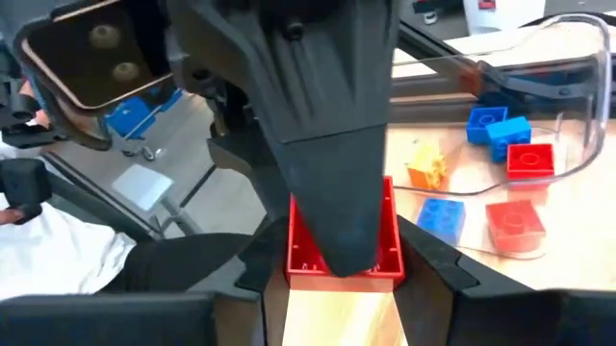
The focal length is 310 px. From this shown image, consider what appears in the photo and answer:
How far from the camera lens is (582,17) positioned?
1.247 ft

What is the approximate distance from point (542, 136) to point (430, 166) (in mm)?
108

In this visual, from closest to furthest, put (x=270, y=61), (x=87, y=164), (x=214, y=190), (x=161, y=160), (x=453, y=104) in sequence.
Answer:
(x=270, y=61) → (x=453, y=104) → (x=214, y=190) → (x=161, y=160) → (x=87, y=164)

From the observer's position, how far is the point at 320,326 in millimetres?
269

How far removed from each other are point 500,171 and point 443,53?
5.10 inches

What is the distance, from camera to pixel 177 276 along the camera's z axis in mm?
651

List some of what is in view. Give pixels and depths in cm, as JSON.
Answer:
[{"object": "red brick", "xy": [302, 247], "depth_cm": 9.0}]

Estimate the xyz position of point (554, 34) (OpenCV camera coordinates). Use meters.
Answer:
(0.308, -0.177, 0.388)

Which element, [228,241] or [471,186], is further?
[228,241]

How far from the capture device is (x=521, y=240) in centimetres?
22.8

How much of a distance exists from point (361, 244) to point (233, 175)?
2001 mm

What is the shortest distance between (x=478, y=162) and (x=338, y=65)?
0.282 m

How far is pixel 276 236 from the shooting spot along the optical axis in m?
0.087

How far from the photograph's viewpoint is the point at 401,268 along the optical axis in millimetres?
85

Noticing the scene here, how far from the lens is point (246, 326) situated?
52mm

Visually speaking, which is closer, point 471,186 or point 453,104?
point 471,186

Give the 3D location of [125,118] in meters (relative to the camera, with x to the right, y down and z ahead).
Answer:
(-1.597, -0.492, 2.706)

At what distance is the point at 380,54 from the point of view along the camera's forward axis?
0.267 ft
